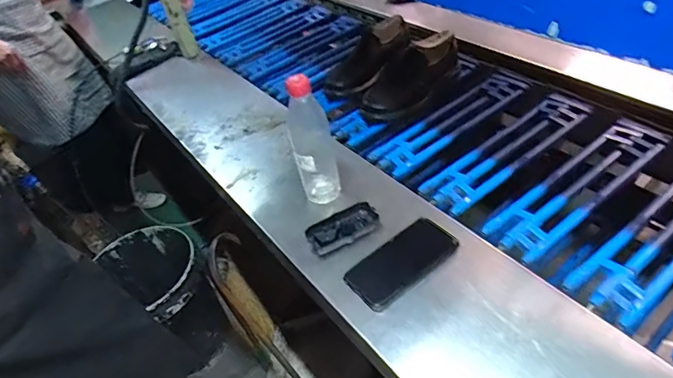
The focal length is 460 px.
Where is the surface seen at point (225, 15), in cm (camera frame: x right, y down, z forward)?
(-38.1, -59.4, 159.1)

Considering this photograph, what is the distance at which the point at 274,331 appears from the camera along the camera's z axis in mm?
1385

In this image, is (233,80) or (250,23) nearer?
(233,80)

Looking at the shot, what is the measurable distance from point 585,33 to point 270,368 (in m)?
1.21

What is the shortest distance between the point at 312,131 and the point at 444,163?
0.939 ft

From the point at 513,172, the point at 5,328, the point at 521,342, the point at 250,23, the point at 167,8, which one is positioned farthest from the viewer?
the point at 250,23

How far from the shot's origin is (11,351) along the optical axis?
710mm

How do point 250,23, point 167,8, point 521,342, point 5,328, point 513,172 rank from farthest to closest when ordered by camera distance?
point 250,23
point 167,8
point 513,172
point 5,328
point 521,342

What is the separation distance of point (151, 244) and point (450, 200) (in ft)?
3.11

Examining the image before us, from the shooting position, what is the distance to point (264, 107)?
1.15 m

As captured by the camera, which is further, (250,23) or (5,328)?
(250,23)

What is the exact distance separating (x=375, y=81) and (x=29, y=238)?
776 millimetres

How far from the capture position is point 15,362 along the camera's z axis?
719 millimetres

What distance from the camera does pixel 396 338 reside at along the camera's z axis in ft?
1.90

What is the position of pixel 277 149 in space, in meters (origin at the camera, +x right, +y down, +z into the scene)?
(-0.117, -0.078, 0.925)

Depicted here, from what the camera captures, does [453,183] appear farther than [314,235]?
Yes

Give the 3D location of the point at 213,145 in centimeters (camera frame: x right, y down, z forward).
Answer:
(-26.0, -9.1, 97.8)

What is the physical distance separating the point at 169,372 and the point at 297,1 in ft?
4.15

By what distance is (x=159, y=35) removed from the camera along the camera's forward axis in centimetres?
141.6

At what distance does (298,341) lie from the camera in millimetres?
1372

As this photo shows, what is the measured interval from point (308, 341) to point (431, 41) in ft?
2.91

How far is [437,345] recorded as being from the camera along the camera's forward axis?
57.1 centimetres

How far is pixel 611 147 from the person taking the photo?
0.83 m
